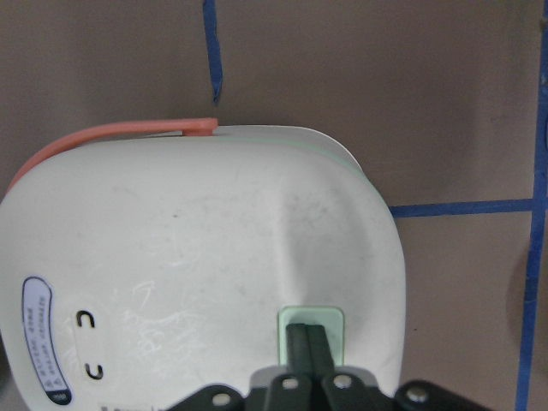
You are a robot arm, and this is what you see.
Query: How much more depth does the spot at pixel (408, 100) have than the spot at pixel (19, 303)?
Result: 0.12 m
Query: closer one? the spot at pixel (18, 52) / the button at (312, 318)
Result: the button at (312, 318)
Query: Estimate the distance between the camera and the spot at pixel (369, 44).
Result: 0.28 m
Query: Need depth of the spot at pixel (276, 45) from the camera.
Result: 0.29 m
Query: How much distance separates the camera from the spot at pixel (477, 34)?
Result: 0.27 m
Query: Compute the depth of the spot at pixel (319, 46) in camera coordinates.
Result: 0.28 m
